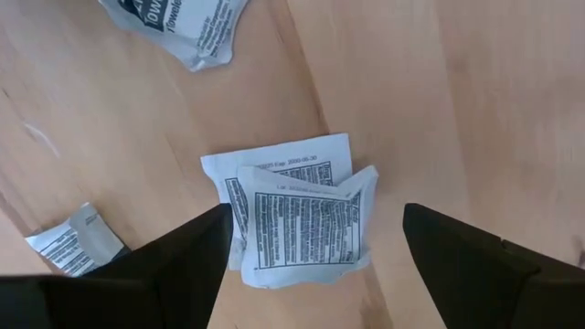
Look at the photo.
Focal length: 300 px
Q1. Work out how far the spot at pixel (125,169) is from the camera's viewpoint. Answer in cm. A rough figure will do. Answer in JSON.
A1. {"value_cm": 12}

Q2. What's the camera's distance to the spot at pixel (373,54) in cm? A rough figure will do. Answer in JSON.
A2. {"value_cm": 10}

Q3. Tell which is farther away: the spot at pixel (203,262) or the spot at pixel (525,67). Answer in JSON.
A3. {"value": "spot at pixel (525,67)"}

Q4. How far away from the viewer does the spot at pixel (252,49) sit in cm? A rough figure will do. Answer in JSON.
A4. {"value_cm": 10}

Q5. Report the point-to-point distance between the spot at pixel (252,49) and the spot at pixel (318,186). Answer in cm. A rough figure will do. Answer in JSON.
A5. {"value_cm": 6}

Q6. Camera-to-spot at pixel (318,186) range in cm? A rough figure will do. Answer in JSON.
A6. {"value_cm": 12}

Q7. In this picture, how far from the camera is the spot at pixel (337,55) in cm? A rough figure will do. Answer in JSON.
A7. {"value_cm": 10}

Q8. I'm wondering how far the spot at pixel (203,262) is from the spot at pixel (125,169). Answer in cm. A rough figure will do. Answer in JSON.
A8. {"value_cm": 6}

